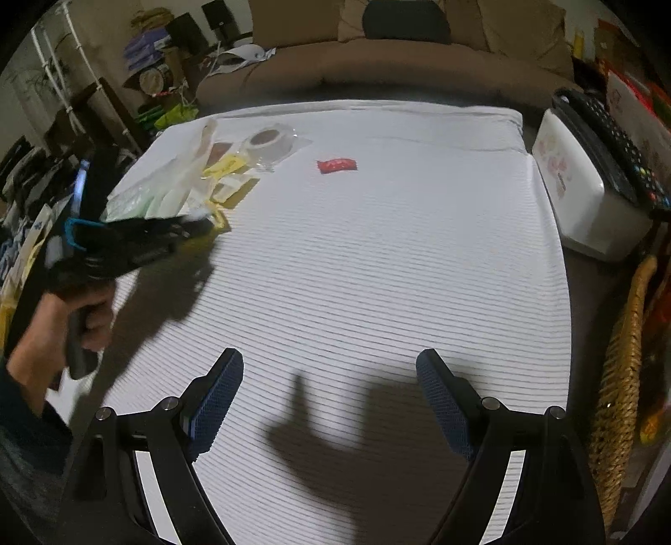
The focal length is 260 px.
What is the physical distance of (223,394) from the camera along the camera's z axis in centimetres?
8.7

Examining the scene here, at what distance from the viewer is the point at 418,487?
0.408 feet

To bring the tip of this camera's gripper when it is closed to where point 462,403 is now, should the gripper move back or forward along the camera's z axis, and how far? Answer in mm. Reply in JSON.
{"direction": "back", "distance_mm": 59}

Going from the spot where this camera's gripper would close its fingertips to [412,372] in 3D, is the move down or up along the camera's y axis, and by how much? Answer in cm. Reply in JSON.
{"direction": "down", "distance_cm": 3.1}

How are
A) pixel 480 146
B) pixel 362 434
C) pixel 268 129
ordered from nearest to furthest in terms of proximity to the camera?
pixel 362 434, pixel 480 146, pixel 268 129

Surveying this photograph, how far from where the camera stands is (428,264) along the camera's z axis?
0.683 ft

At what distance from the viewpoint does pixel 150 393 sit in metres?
0.191

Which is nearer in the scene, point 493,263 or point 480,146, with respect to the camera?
point 493,263

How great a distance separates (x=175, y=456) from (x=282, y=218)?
246 millimetres

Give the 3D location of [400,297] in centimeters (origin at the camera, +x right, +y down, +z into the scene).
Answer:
(5.7, 1.6, 19.9)

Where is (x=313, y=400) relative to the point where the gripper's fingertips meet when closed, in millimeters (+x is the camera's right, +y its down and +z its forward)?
(-12, 52, 42)

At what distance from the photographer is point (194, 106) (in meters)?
0.986

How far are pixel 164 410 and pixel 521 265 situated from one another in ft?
0.882

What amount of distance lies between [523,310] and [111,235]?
36.0cm

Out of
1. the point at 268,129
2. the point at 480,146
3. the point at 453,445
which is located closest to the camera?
the point at 453,445

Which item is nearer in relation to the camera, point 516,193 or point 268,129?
point 516,193

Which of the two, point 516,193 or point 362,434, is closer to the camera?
point 362,434

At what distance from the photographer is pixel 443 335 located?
17.7 centimetres

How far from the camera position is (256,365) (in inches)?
7.55

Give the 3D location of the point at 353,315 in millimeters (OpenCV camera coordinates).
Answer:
(19, 29, 199)

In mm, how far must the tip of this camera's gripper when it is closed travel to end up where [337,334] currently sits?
65

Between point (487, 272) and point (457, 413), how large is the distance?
0.538 feet

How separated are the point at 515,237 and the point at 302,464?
271 mm

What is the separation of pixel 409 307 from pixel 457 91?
85.0 centimetres

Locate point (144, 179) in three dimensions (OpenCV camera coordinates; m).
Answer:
(-0.309, -0.164, 0.326)

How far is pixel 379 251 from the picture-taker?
8.82 inches

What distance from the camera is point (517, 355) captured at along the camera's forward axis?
0.505 ft
